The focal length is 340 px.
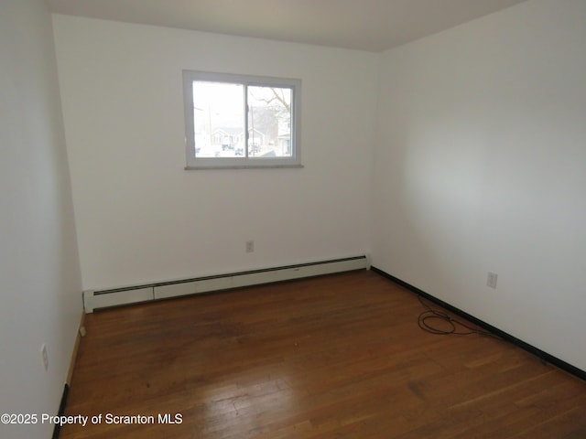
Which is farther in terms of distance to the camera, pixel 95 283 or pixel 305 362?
pixel 95 283

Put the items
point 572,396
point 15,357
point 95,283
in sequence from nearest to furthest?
point 15,357 < point 572,396 < point 95,283

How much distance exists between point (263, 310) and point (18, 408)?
1931mm

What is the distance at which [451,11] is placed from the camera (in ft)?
8.02

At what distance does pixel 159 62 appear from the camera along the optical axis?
2877mm

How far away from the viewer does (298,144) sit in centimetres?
352

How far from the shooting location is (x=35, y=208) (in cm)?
169

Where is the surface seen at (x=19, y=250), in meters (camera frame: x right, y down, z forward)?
(-1.13, 0.13, 1.40)

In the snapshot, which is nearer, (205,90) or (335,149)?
(205,90)

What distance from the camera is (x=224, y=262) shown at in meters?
3.44

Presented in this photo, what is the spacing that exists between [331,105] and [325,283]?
74.8 inches

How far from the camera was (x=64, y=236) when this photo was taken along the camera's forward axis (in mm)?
2377

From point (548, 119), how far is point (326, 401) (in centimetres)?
226

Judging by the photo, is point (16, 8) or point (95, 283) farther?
point (95, 283)

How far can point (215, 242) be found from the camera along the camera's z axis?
3.36 meters

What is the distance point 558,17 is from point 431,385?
240cm

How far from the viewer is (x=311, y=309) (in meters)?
3.06

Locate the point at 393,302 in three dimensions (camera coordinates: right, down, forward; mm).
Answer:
(958, 792, 3234)

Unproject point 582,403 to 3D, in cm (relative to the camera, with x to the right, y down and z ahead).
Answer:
(165, 105, 193)

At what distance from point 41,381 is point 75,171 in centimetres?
181

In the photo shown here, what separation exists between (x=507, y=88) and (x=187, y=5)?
2.35m

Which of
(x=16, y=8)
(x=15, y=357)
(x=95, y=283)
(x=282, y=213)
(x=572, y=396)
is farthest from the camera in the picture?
(x=282, y=213)

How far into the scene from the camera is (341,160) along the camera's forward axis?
12.3ft
